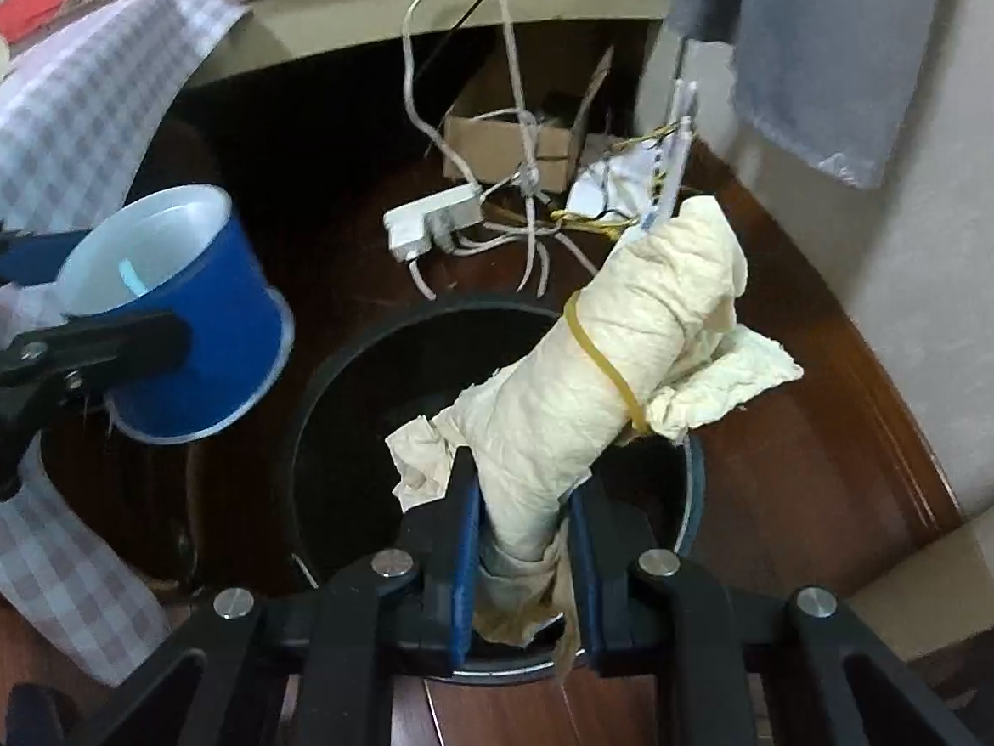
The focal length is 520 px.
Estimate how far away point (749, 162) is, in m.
0.68
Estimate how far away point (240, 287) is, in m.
0.14
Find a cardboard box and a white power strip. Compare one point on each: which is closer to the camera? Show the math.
Cardboard box: pixel (557, 53), depth ≈ 83.4 cm
White power strip: pixel (411, 227), depth ≈ 67.7 cm
Depths: 67.7 < 83.4
Answer: white power strip
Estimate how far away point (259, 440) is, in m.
0.53
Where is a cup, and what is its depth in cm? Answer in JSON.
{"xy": [175, 250], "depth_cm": 14.0}
